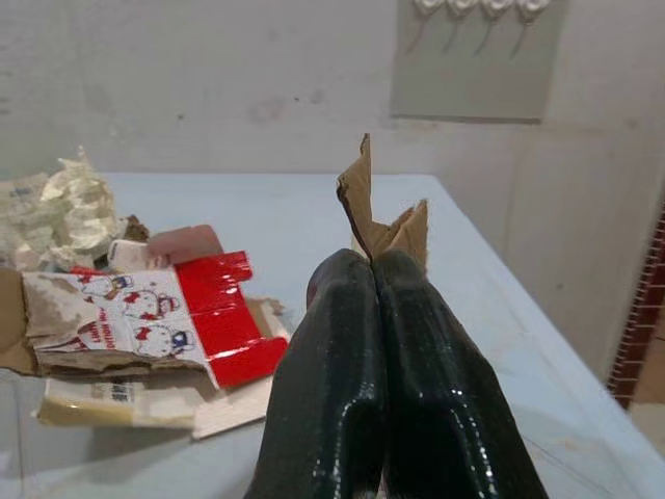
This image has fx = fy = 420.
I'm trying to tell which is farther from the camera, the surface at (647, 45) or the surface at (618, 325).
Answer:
the surface at (618, 325)
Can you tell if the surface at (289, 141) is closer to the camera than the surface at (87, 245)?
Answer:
no
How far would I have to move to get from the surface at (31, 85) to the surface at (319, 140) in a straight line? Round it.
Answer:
60 cm
